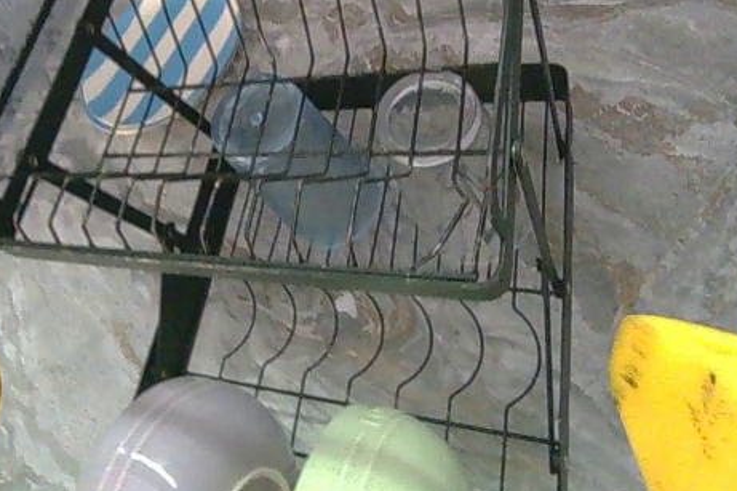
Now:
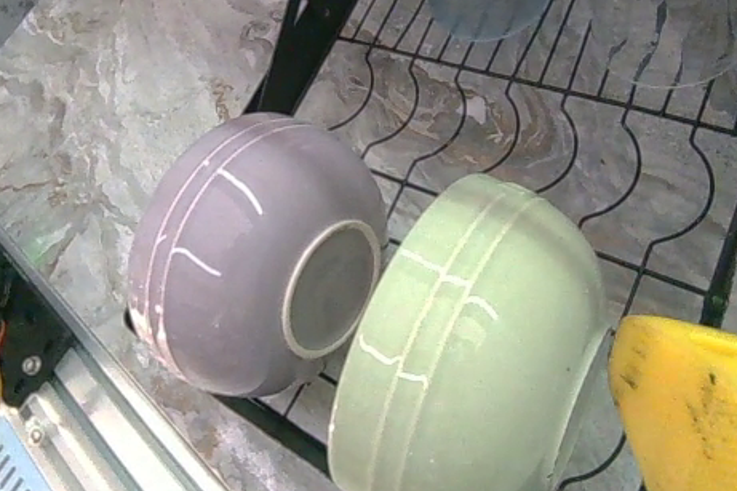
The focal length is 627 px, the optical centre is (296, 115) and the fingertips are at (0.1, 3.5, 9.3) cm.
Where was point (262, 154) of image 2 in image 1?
[169, 431]
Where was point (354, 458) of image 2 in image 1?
out of view
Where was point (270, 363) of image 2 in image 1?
out of view
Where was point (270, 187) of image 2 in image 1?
[180, 461]
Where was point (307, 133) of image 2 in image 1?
[206, 396]
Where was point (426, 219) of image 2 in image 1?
[307, 474]
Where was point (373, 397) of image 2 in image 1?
out of view
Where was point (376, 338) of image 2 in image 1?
out of view
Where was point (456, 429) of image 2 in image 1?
out of view
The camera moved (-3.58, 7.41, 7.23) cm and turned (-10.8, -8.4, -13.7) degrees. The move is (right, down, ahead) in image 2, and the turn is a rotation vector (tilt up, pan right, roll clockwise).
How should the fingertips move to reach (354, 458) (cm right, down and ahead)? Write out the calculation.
In image 1: out of view, so can't triangulate
Estimated depth: about 22.6 cm
Right of the camera = (x - centre x) * depth / focal length = (354 - 296) * 22.6 / 627 = 2.1 cm
Down from the camera = (y - centre y) * depth / focal length = (458 - 115) * 22.6 / 627 = 12.4 cm
From the fingertips = (right, down, depth) - fingertips = (2.1, 12.4, 22.6) - (0.1, 3.5, 9.3) = (2.0, 8.9, 13.3) cm
Would the fingertips close on that exact spot? no
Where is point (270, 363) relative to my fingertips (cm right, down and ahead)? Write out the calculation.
In image 1: out of view, so can't triangulate
Estimated depth: about 29.8 cm
Right of the camera = (x - centre x) * depth / focal length = (270 - 296) * 29.8 / 627 = -1.2 cm
Down from the camera = (y - centre y) * depth / focal length = (363 - 115) * 29.8 / 627 = 11.8 cm
From the fingertips = (right, down, depth) - fingertips = (-1.2, 11.8, 29.8) - (0.1, 3.5, 9.3) = (-1.3, 8.3, 20.5) cm
Would the fingertips close on that exact spot? no
